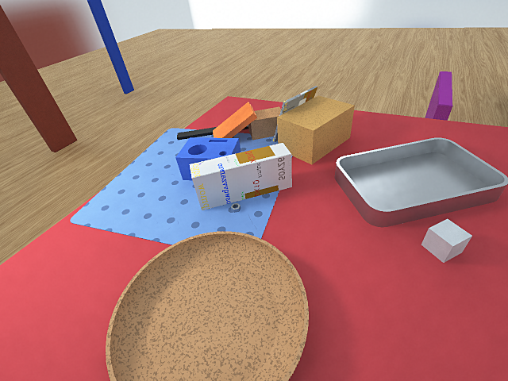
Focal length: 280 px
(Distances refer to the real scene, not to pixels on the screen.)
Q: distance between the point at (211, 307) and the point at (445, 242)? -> 10.6 inches
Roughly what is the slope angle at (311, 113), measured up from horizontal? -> 0 deg
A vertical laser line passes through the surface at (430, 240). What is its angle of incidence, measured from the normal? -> 90 deg
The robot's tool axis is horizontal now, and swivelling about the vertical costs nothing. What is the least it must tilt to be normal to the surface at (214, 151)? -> 90 deg
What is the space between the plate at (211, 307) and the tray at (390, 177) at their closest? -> 5.3 inches
